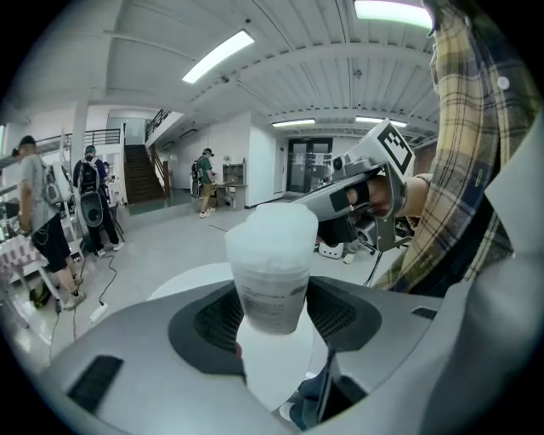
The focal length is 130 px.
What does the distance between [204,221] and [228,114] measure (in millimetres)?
3162

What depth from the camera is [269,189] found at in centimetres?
456.6

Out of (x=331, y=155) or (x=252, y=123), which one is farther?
(x=331, y=155)

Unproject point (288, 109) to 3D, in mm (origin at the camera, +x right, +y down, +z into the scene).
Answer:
(419, -3013, 2939)

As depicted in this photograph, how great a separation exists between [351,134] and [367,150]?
17.052 ft

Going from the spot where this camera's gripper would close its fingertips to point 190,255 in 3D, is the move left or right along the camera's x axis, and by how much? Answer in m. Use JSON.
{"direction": "left", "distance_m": 1.116}

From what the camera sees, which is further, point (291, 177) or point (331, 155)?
point (291, 177)

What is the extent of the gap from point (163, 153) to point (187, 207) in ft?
14.370

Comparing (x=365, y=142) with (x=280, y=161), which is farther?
(x=280, y=161)

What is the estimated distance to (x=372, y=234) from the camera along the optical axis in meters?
0.137

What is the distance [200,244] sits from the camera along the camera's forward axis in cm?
179.0

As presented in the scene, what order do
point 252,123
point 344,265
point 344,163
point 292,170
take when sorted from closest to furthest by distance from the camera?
point 344,163
point 344,265
point 252,123
point 292,170

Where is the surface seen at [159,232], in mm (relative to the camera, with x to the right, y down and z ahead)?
(-2155, 284, 1955)

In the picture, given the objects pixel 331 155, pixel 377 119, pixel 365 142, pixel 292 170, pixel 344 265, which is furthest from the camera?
pixel 292 170

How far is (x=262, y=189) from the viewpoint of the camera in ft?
13.839

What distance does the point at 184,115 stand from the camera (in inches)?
96.64

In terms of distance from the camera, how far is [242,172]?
347.6 cm

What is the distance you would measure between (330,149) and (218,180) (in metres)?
4.364

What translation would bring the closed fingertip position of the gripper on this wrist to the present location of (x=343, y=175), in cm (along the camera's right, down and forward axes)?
(8.8, -11.1, 4.8)

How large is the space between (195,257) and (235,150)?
3.194 m

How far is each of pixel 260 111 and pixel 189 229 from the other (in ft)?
11.898

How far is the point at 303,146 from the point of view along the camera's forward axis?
4.939 meters

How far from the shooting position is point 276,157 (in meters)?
4.584

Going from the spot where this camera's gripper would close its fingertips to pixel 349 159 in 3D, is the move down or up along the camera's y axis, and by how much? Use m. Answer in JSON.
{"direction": "up", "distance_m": 0.135}

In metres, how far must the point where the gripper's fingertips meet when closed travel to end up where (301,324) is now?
0.292

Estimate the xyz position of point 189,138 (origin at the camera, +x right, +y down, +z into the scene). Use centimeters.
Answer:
(-341.3, -318.7, 418.1)

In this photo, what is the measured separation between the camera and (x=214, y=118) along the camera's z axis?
301.9 centimetres
